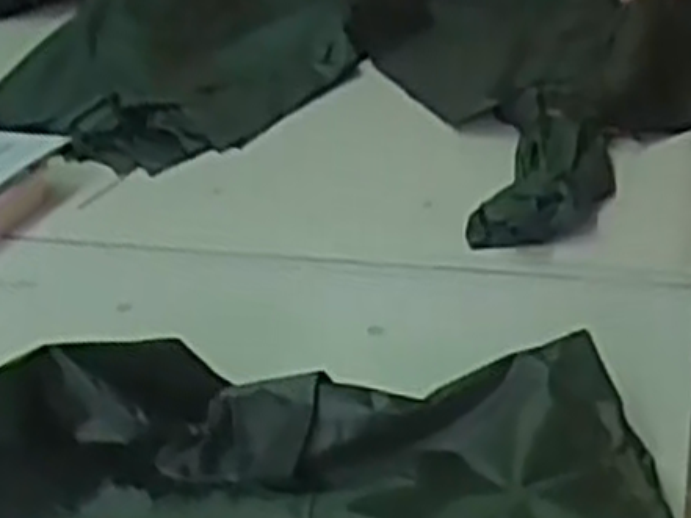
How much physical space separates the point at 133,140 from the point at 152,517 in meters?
0.637

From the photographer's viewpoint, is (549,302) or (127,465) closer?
(127,465)

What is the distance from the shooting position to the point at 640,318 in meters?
1.006

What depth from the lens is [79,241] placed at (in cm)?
114.4

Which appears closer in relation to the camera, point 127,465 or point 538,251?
point 127,465

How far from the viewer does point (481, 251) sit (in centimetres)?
106.0

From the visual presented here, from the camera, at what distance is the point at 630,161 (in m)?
1.219

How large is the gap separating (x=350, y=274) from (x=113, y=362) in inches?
12.11

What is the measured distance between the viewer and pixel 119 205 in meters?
1.166

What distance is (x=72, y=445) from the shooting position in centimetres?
76.3

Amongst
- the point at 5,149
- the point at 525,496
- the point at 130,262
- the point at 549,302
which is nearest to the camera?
the point at 525,496

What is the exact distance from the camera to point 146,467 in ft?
2.528

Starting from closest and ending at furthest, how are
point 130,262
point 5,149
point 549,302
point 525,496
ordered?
1. point 525,496
2. point 549,302
3. point 130,262
4. point 5,149

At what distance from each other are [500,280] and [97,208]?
0.398 meters

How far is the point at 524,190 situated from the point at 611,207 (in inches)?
4.58

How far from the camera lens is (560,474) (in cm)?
74.5

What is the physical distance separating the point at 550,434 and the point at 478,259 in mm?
315

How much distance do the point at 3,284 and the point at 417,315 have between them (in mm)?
380

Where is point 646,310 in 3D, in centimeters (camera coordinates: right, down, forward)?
(24.4, 4.2, 100.0)

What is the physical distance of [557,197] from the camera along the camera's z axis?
1.099 meters

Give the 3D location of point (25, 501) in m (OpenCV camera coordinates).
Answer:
(-0.202, 0.154, 0.746)

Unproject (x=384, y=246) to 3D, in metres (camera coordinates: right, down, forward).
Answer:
(0.034, -0.011, 1.058)
